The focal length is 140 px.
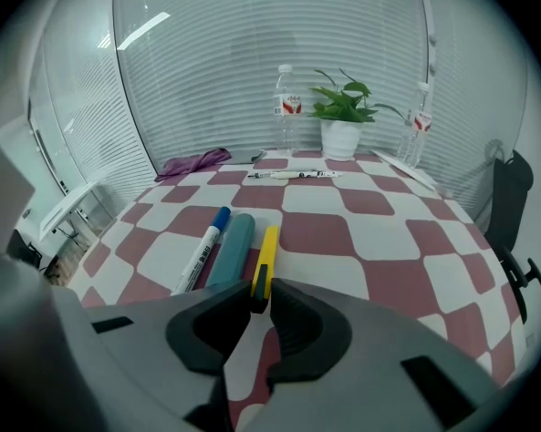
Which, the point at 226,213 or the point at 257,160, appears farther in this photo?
the point at 257,160

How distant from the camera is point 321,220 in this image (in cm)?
17.8

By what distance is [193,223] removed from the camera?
0.191 meters

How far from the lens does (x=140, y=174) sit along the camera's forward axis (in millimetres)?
543

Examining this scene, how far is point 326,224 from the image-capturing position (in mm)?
172

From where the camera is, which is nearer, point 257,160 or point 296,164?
point 296,164

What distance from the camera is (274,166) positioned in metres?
0.319

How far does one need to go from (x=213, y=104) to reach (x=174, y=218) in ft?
1.337

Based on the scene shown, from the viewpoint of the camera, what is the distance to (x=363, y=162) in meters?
0.309

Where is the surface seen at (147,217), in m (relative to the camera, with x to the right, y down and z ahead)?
(-0.242, 0.004, 0.214)

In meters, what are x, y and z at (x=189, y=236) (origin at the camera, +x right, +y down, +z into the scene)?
(-0.113, 0.029, 0.173)

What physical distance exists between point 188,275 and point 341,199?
0.230 m

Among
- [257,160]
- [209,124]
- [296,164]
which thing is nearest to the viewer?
[296,164]

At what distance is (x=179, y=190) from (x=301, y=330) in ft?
1.094

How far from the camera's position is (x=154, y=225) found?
0.195 meters

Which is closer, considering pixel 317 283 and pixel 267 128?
pixel 317 283

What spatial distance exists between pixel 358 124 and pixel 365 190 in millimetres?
154

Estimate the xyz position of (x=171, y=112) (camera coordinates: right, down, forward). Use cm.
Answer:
(-37.0, -38.9, 36.7)

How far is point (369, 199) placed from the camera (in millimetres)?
202

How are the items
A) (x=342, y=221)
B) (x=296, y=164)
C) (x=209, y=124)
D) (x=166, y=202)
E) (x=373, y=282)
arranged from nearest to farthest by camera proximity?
(x=373, y=282) → (x=342, y=221) → (x=166, y=202) → (x=296, y=164) → (x=209, y=124)

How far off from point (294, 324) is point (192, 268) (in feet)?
0.349

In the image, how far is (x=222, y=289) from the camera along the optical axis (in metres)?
0.080

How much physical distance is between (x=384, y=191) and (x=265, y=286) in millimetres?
261
